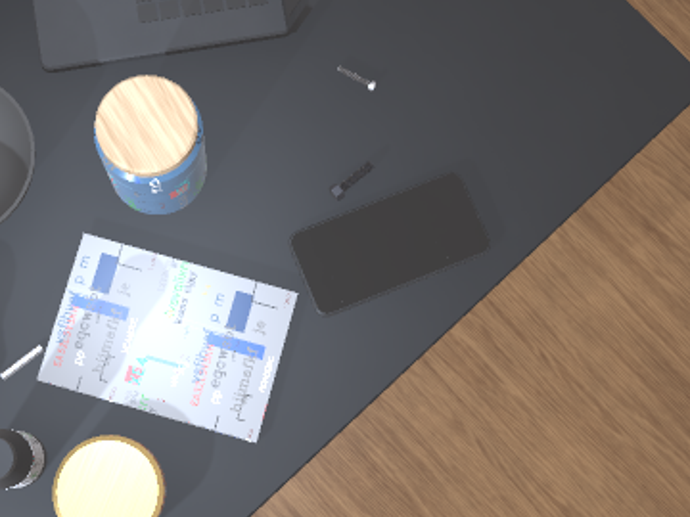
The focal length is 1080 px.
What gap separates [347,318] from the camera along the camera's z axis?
892 millimetres

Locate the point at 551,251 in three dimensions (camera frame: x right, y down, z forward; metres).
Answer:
(0.340, -0.011, 1.834)

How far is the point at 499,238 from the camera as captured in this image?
3.009 feet

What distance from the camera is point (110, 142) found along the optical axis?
0.77 metres

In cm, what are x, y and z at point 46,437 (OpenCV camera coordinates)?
(-23.8, 14.3, 85.0)

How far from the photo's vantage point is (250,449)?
34.04 inches

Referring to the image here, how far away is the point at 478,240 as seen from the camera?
35.69 inches

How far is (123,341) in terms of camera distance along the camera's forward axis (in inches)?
33.91

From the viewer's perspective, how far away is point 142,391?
855 mm

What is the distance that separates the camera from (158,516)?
82.4 centimetres

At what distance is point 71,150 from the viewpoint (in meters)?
0.90

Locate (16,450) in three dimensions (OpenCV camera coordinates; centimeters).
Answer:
(-23.6, 13.9, 76.5)
